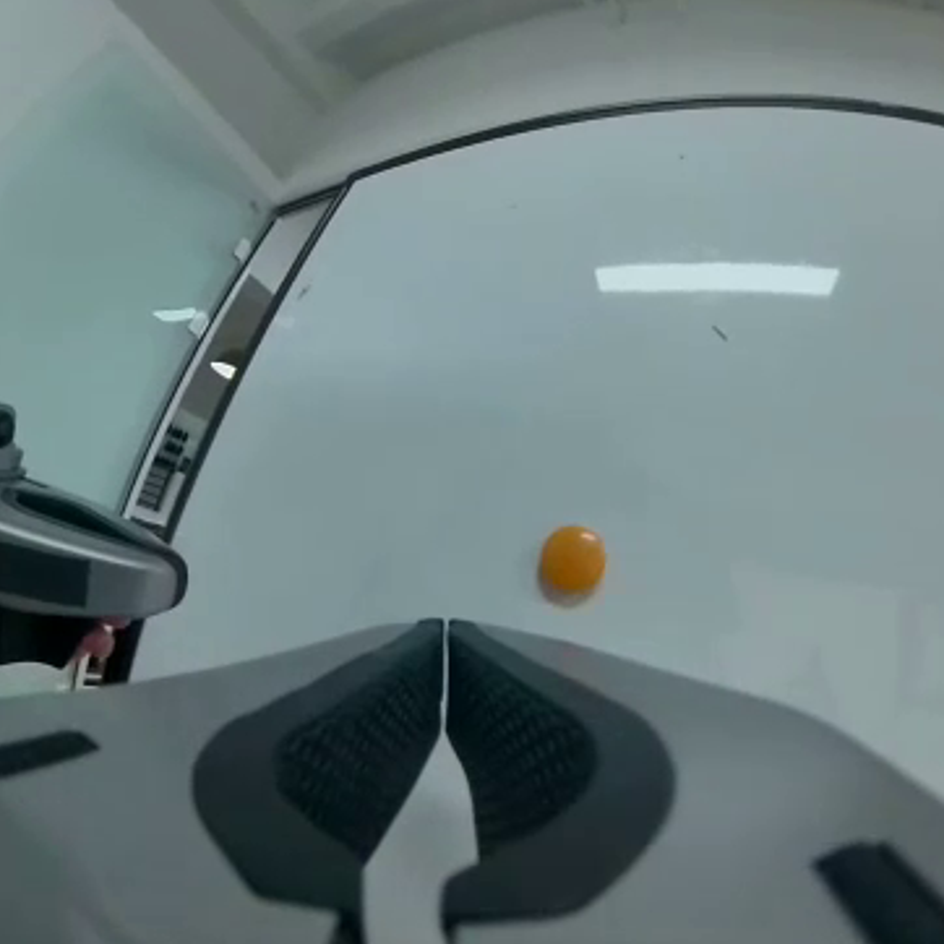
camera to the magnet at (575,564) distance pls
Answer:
17.4 centimeters.
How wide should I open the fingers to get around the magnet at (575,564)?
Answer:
3.1 centimeters.
